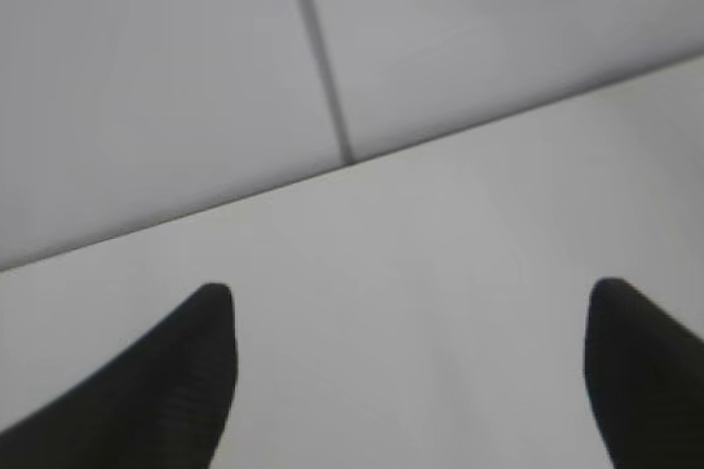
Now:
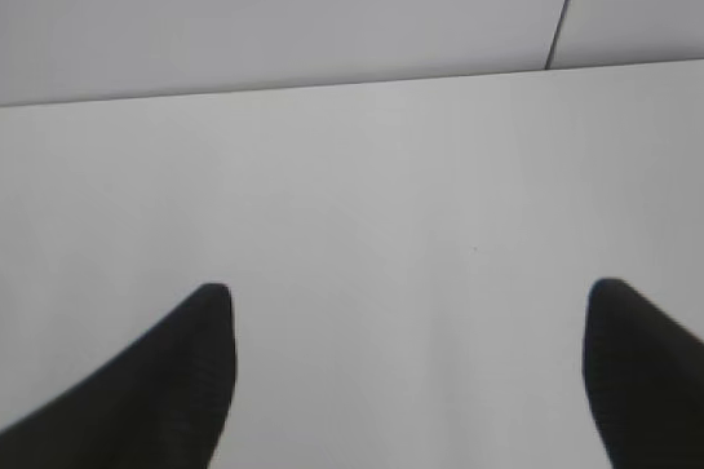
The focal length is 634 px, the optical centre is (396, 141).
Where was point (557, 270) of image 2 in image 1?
[376, 396]
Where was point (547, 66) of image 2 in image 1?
[349, 161]
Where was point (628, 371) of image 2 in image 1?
on the gripper
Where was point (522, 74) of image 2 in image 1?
[322, 177]
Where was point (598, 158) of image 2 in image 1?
[407, 254]
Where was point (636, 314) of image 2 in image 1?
on the gripper
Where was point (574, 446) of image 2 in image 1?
out of view
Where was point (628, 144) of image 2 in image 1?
[434, 231]
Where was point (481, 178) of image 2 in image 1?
[289, 308]
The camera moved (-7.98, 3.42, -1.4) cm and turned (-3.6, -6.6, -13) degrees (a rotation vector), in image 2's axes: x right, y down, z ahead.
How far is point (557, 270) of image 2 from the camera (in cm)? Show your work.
In image 1: (376, 396)
Lens distortion: small
Without the rotation = (376, 396) rotated by (3.6, 6.6, 13) degrees = (397, 348)
Shift in x = 397 - 557 = -160 px
Pixels from centre = 397 - 396 = 1 px
Depth = (focal length × move right - pixels from centre × move ahead) / shift = (634 × (-7.98) - 1 × (-1.4)) / (-160) = (-5059.32 - (-1.4)) / (-160) = -5057.92 / (-160) = 31.6 cm
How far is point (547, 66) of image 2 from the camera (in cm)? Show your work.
In image 1: (349, 161)
Lens distortion: small
Without the rotation = (349, 161) rotated by (3.6, 6.6, 13) degrees = (423, 119)
Shift in x = 423 - 547 = -124 px
Pixels from centre = 423 - 396 = 27 px
Depth = (focal length × move right - pixels from centre × move ahead) / shift = (634 × (-7.98) - 27 × (-1.4)) / (-124) = (-5059.32 - (-37.8)) / (-124) = -5021.52 / (-124) = 40.5 cm
